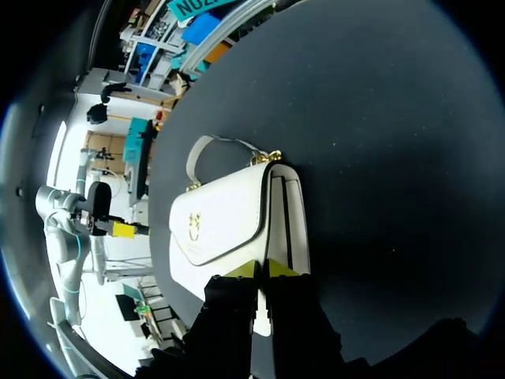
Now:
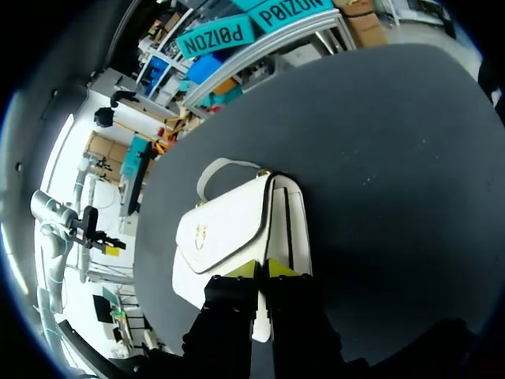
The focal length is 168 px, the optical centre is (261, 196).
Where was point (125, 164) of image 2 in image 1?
[127, 148]
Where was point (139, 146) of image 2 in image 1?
[139, 127]
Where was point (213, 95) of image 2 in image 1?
[209, 65]
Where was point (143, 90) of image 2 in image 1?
[133, 79]
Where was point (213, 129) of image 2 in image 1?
[234, 57]
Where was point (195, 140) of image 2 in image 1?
[210, 78]
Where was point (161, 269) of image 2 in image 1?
hidden
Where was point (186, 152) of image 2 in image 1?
[200, 93]
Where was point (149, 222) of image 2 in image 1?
[161, 190]
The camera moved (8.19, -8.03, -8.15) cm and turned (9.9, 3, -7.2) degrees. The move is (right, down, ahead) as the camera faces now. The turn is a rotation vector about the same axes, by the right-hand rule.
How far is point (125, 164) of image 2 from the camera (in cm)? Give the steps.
Same point in image 1: (127, 148)
Lens distortion: too large to triangulate
Estimated depth: about 108.6 cm
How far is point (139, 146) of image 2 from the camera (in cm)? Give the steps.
Same point in image 1: (139, 127)
Lens distortion: too large to triangulate
Estimated depth: about 117.4 cm
